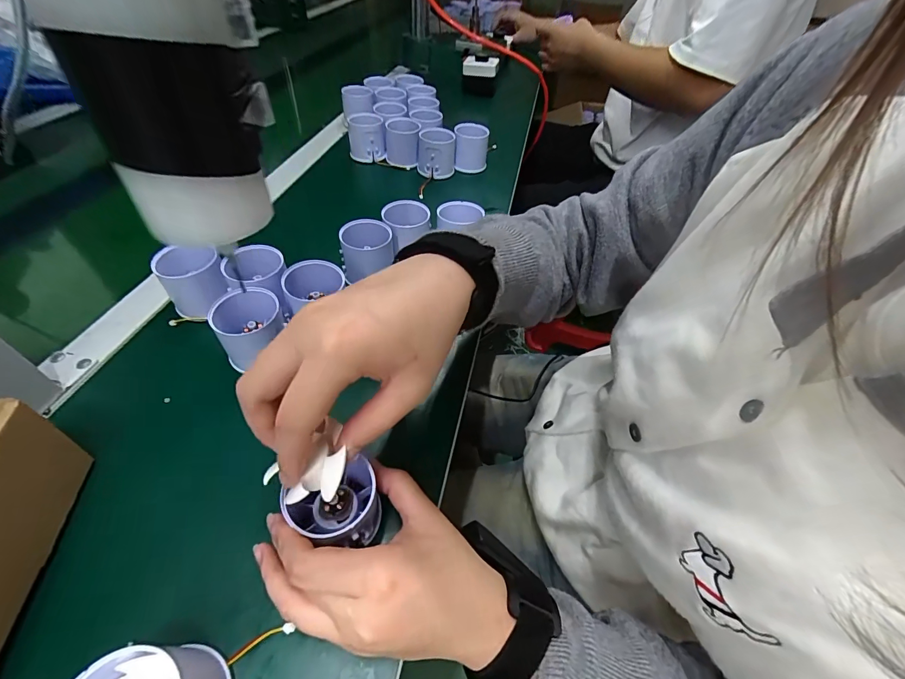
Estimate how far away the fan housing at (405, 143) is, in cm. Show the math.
Edge pixels: (403, 116), (403, 168)
Actual size ≈ 8.0 cm
Apparent size = 168 − 116 = 52 px
Focal length ≈ 390 px
Depth = focal length × actual size / apparent size = 390 × 8.0 / 52 = 60.0 cm
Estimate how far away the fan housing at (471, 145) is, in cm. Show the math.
Edge pixels: (471, 122), (471, 174)
Actual size ≈ 7.8 cm
Apparent size = 174 − 122 = 52 px
Depth = focal length × actual size / apparent size = 390 × 7.8 / 52 = 58.5 cm
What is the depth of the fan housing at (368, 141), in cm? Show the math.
Edge pixels: (366, 112), (366, 163)
Actual size ≈ 7.8 cm
Apparent size = 163 − 112 = 51 px
Depth = focal length × actual size / apparent size = 390 × 7.8 / 51 = 59.6 cm
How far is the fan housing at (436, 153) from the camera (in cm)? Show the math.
Edge pixels: (436, 127), (436, 180)
Actual size ≈ 7.8 cm
Apparent size = 180 − 127 = 53 px
Depth = focal length × actual size / apparent size = 390 × 7.8 / 53 = 57.4 cm
